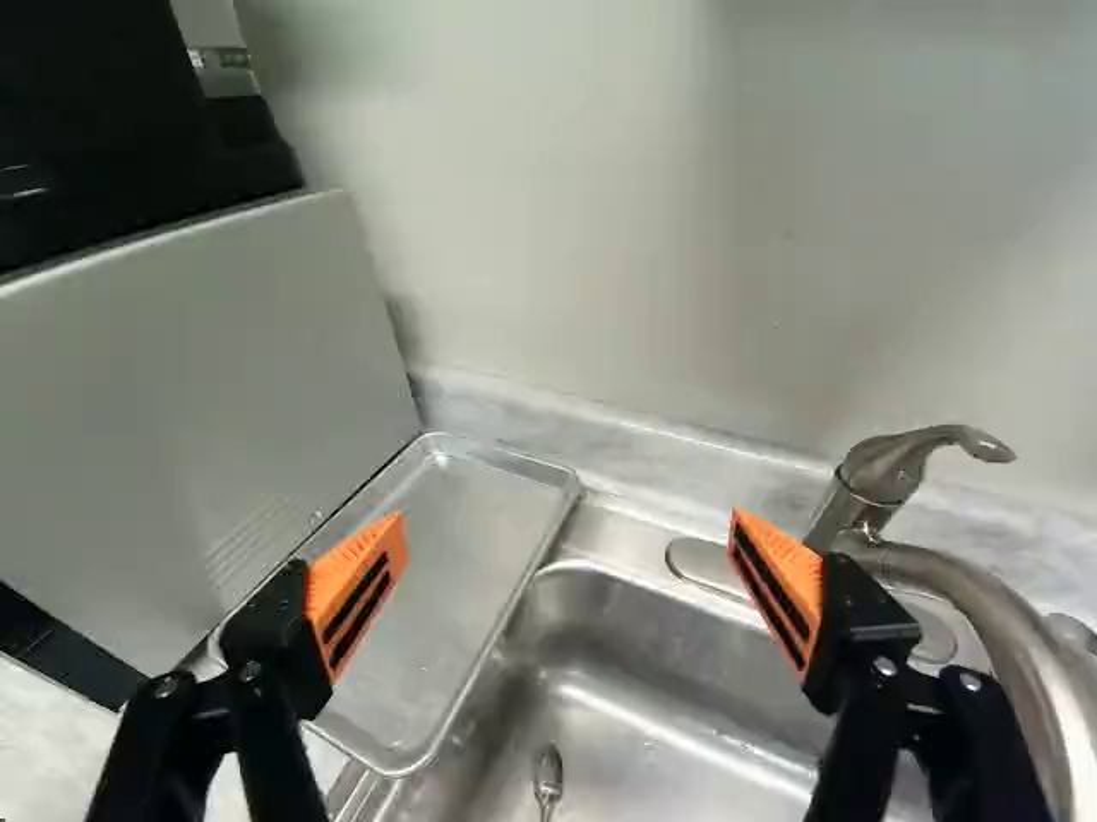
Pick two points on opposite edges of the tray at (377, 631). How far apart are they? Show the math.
Physical size ≈ 32.3 cm
Opposite edges: (321, 733), (480, 444)
Apparent size = √((480 - 321)² + (733 - 444)²) = 330 px
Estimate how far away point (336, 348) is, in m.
0.39
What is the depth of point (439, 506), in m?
0.48
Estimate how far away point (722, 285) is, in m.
0.36
